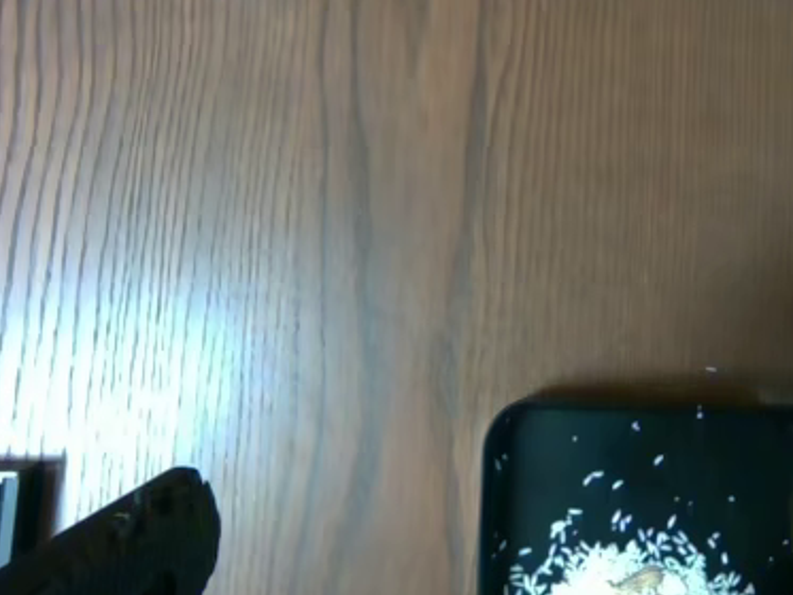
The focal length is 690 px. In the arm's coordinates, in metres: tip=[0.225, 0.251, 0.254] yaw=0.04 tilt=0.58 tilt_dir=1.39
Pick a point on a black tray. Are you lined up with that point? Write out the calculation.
Black tray: at (736, 451)
Going straight down, the gripper lands at: (423, 379)
Gap right in the picture ≈ 0.168 m
Gap up in the picture ≈ -0.038 m
Picture right, in the arm's axes = (cos(yaw), sin(yaw)) = (cos(0.04), sin(0.04)) = (0.999, 0.040)
Picture up, in the arm's axes = (-sin(yaw), cos(yaw)) = (-0.040, 0.999)
Move = gap right · picture right + gap up · picture up = 0.168 · (0.999, 0.040) + (-0.038) · (-0.040, 0.999) = (0.169, -0.031) m
Target = tip + move = (0.225, 0.251) + (0.169, -0.031) = (0.394, 0.220) m
Distance to move = √(0.169² + (-0.031)²) = 0.172 m
Lined up (within 0.02 m)? 0.172 ≥ 0.02, so no
